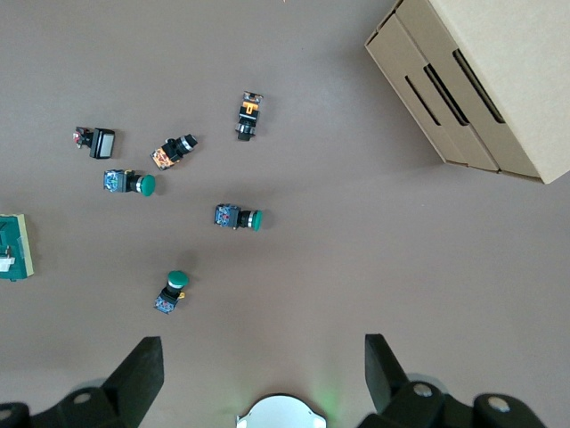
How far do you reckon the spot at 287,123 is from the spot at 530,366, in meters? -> 0.673 meters
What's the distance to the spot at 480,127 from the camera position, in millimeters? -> 393 millimeters
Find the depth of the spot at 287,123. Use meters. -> 0.585 meters
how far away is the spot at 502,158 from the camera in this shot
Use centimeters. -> 39.7 centimeters
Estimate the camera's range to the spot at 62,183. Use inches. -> 24.4 inches
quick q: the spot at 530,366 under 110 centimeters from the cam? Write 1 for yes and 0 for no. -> 1
